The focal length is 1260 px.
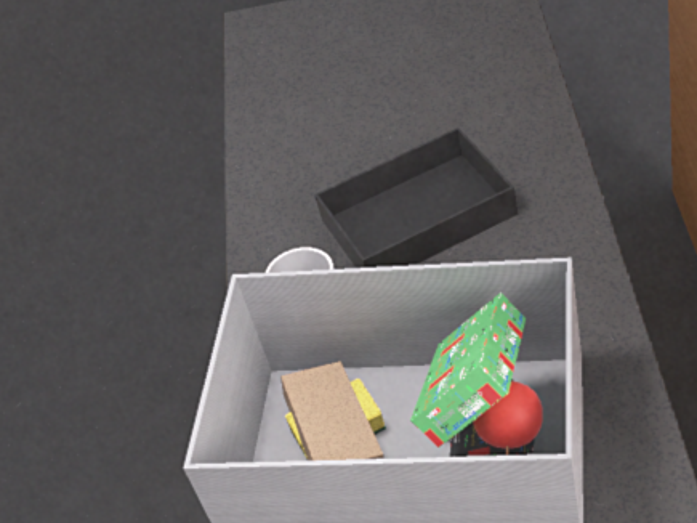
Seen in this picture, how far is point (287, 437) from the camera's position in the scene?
4.813ft

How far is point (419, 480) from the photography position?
1223 mm

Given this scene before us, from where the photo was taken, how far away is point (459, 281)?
138.6cm

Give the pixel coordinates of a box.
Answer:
[329,414]

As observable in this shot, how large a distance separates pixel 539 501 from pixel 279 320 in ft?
1.307

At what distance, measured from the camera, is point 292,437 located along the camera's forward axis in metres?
1.465

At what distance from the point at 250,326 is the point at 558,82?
642 millimetres

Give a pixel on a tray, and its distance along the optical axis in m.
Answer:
[417, 202], 1.699 m

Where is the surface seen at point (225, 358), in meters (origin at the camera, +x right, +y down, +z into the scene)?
(-0.133, 0.105, 1.376)

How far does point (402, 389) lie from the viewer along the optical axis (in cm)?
148.1

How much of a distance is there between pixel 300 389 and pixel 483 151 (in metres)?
0.488

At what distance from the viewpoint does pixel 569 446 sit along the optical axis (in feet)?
3.861

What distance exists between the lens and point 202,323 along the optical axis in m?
2.496

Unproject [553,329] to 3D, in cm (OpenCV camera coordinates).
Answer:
(23.4, 7.8, 142.5)

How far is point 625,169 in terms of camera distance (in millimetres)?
2560
